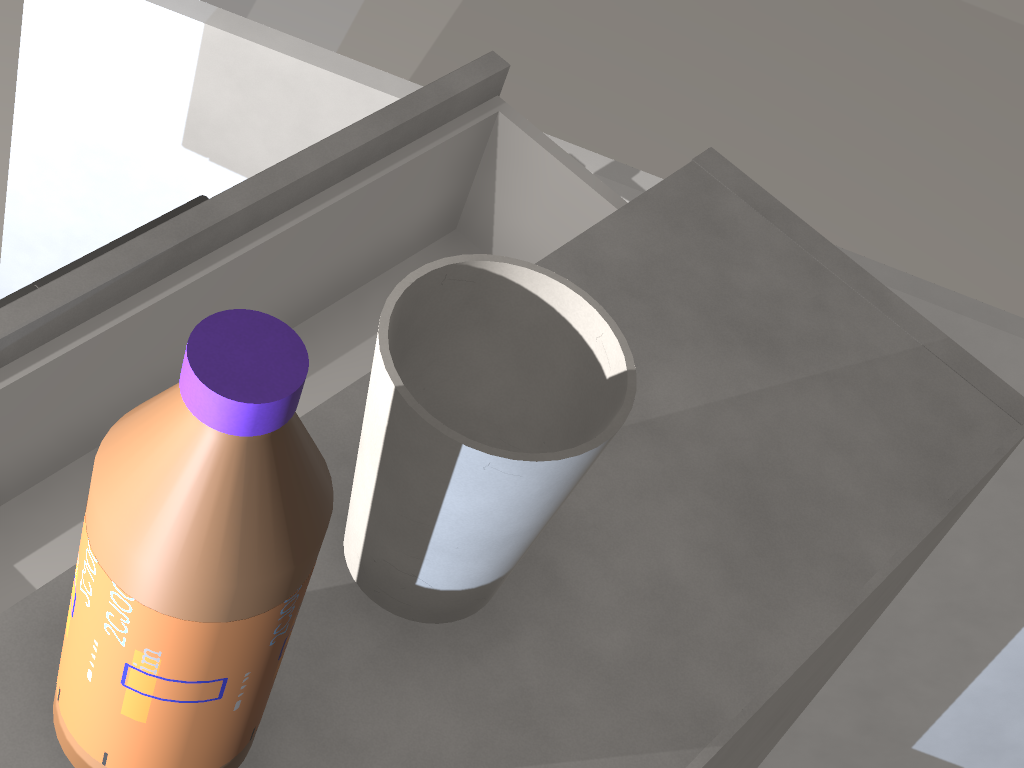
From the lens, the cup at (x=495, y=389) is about 60.9 cm away.
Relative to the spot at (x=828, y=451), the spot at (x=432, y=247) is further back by 18.2 cm.
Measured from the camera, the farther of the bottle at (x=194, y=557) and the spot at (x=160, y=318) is the spot at (x=160, y=318).
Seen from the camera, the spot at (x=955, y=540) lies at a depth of 132.3 cm.
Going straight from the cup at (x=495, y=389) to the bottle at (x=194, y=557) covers 18.2 cm.
